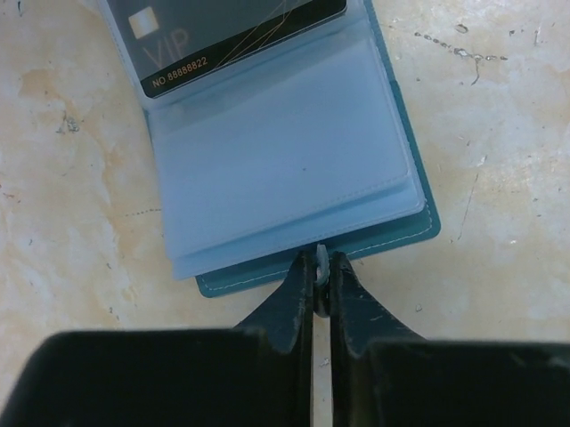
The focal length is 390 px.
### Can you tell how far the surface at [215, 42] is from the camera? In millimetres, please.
about 139 millimetres

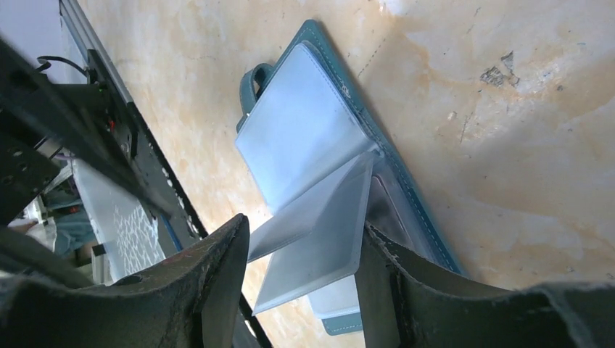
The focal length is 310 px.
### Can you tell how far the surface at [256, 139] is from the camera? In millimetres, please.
about 203 millimetres

